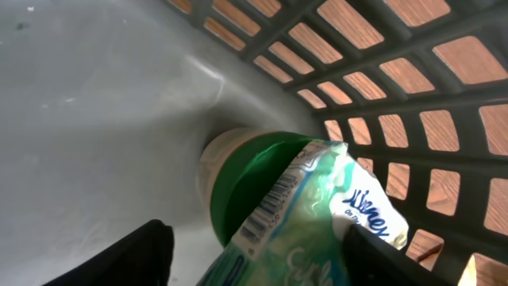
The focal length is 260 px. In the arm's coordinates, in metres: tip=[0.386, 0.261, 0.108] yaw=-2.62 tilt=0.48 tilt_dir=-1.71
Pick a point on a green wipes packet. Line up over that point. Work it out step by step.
Green wipes packet: at (325, 195)
Where the gripper would land: (252, 234)
Gap right in the picture ≈ 0.015 m
Gap up in the picture ≈ 0.019 m
Picture right, in the arm's axes = (cos(yaw), sin(yaw)) = (cos(-2.62), sin(-2.62)) = (-0.867, -0.498)
Picture up, in the arm's axes = (-sin(yaw), cos(yaw)) = (0.498, -0.867)
Move = gap right · picture right + gap up · picture up = 0.015 · (-0.867, -0.498) + 0.019 · (0.498, -0.867) = (-0.004, -0.024) m
Target = tip + move = (0.386, 0.261) + (-0.004, -0.024) = (0.382, 0.237) m
Distance to move = √((-0.004)² + (-0.024)²) = 0.024 m
Lined up before moving (within 0.02 m)? 0.024 ≥ 0.02, so no
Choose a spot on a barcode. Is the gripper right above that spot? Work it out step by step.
Barcode: at (262, 221)
Where the gripper would land: (252, 234)
Gap right in the picture ≈ -0.002 m
Gap up in the picture ≈ 0.012 m
Picture right, in the arm's axes = (cos(yaw), sin(yaw)) = (cos(-2.62), sin(-2.62)) = (-0.867, -0.498)
Picture up, in the arm's axes = (-sin(yaw), cos(yaw)) = (0.498, -0.867)
Move = gap right · picture right + gap up · picture up = -0.002 · (-0.867, -0.498) + 0.012 · (0.498, -0.867) = (0.008, -0.009) m
Target = tip + move = (0.386, 0.261) + (0.008, -0.009) = (0.394, 0.252) m
Distance to move = √(0.008² + (-0.009)²) = 0.012 m
Lined up (within 0.02 m)? 0.012 < 0.02, so yes
